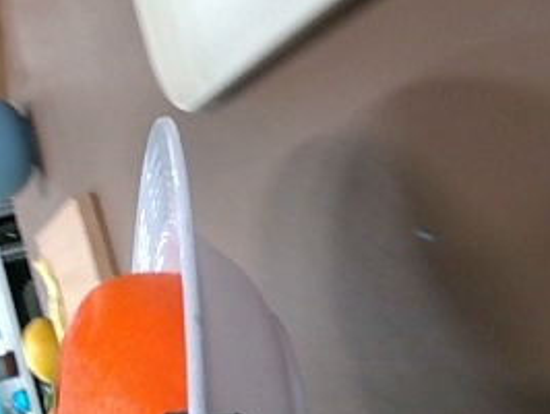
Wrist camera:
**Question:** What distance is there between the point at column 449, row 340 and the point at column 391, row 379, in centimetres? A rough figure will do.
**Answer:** approx 5 cm

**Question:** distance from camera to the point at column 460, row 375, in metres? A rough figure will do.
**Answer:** Roughly 0.25 m.

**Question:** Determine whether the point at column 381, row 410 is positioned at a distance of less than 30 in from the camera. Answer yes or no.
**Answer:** yes

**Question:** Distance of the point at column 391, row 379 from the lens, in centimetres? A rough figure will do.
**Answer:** 29 cm from the camera.

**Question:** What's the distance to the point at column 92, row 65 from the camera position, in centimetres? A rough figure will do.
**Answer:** It's 58 cm away.

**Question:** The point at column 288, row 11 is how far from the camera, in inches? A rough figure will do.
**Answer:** Roughly 11 in from the viewpoint.

